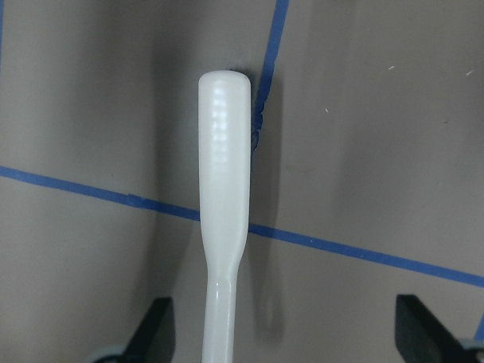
Operator: How much up or down, in tool terms, separates the jaws' aim from the brush at (223, 179) (cm)? Number only. Positive means up.
Robot: +4.3
Operator: What's the horizontal offset of the brush at (223, 179) from the tool tip in this view (cm)? Number only. Use signs: + is right.
Robot: -3.7
Operator: What advance is still needed to bring the fingertips level with the brush at (223, 179) (cm)? Number only.
Robot: 11.2
